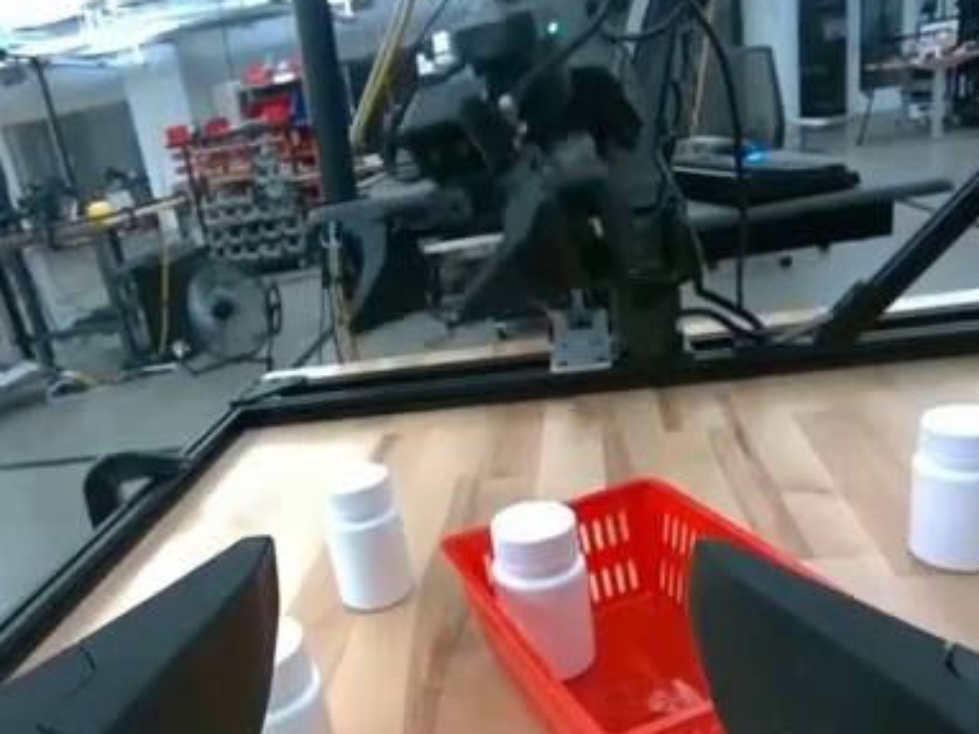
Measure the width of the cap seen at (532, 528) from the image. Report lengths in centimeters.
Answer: 3.4 centimeters
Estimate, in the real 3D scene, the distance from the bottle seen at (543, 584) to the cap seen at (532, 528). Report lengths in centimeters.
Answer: 2.3 centimeters
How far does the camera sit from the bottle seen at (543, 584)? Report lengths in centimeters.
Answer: 33.8 centimeters
